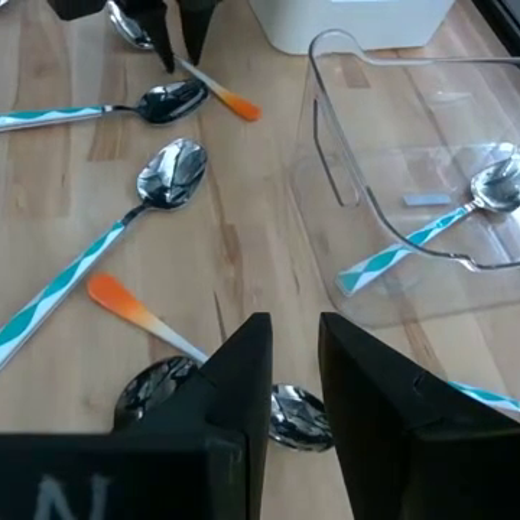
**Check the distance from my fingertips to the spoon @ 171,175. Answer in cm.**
approx 23.5 cm

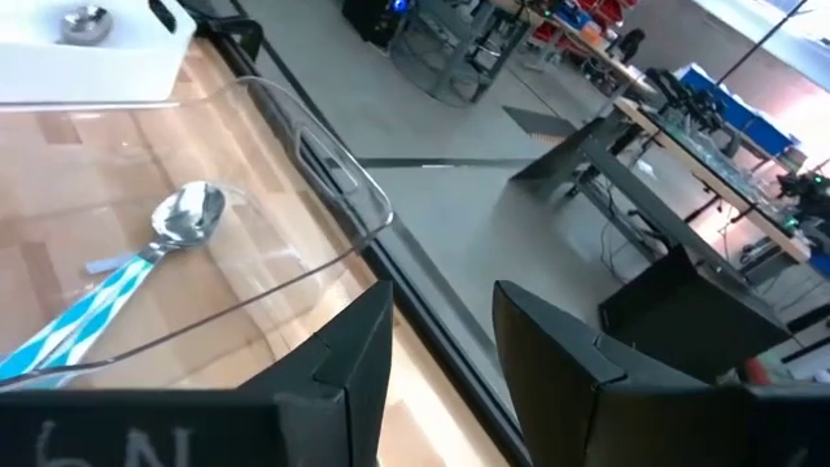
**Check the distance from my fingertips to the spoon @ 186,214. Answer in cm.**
approx 27.5 cm

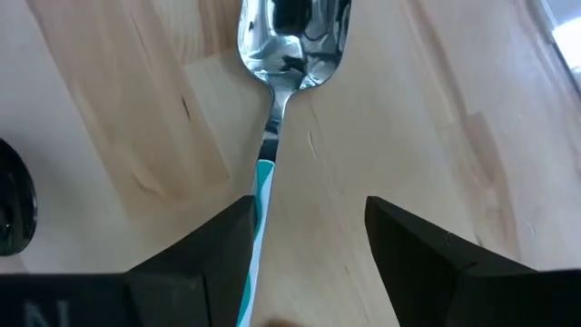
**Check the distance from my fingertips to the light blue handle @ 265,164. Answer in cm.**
approx 2.6 cm

